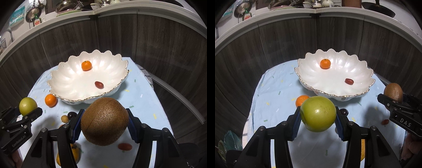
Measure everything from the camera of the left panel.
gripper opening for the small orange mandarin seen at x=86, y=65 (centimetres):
5
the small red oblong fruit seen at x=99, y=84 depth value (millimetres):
250
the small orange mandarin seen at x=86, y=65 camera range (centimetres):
32
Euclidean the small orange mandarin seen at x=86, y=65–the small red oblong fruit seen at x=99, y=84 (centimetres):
13
